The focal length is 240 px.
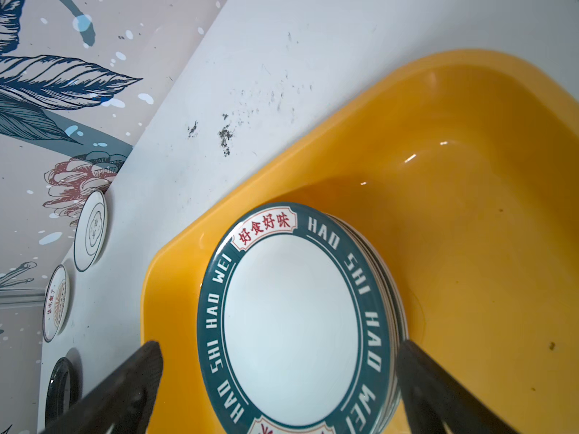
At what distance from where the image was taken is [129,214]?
1.583ft

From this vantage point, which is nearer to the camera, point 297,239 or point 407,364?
point 407,364

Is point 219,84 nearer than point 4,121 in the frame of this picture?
Yes

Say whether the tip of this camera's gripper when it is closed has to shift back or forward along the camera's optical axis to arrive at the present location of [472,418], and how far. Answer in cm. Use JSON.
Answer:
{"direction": "back", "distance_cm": 3.2}

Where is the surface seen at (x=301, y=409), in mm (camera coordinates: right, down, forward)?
(9, 129, 177)

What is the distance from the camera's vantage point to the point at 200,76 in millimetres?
411

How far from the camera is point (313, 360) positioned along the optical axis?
18.2 centimetres

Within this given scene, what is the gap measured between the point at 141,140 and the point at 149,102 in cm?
7.6

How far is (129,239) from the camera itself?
465mm

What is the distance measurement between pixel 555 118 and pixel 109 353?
2.013 ft

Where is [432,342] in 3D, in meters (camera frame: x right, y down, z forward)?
(0.098, 0.081, 0.174)

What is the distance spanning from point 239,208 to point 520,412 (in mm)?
223

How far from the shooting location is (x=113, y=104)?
18.23 inches

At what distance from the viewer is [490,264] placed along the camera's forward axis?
0.534 feet

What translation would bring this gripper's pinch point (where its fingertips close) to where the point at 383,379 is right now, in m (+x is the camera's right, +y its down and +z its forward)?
(0.058, 0.037, 0.046)

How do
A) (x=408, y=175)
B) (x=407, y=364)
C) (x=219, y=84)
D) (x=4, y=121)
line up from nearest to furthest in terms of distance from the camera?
(x=407, y=364) < (x=408, y=175) < (x=219, y=84) < (x=4, y=121)

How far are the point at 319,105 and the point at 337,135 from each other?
4.38 inches

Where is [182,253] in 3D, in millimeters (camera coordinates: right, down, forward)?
(-117, 37, 262)

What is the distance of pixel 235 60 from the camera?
36.0cm

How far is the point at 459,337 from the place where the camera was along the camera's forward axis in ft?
0.545

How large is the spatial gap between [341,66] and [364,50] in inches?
0.97

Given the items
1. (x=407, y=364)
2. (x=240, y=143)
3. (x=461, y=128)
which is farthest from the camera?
(x=240, y=143)

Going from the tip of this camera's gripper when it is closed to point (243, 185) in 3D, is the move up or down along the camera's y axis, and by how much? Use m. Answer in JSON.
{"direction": "up", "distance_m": 0.074}

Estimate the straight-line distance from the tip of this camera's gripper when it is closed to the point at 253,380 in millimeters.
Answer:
140

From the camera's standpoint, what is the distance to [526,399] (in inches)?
5.72

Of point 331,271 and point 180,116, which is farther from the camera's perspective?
point 180,116

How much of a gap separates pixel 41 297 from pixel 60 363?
39.4 cm
